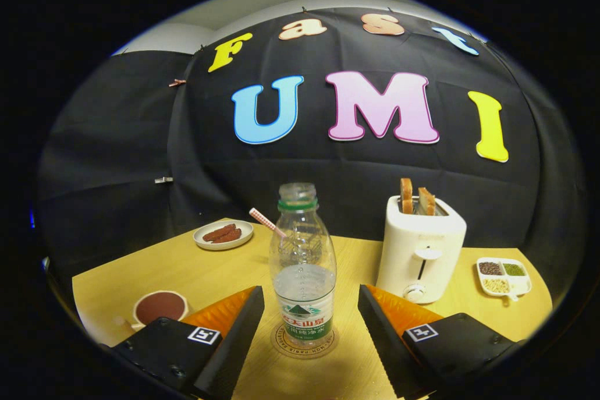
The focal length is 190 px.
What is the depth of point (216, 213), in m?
0.826
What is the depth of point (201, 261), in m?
0.409
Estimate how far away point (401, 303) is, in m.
0.103
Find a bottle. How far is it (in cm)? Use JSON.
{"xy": [304, 268], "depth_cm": 12.7}
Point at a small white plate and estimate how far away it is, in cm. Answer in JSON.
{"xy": [206, 244], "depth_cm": 46.2}
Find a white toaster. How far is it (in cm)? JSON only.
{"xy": [421, 251], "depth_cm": 20.4}
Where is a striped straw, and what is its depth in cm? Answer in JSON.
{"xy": [266, 222], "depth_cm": 32.2}
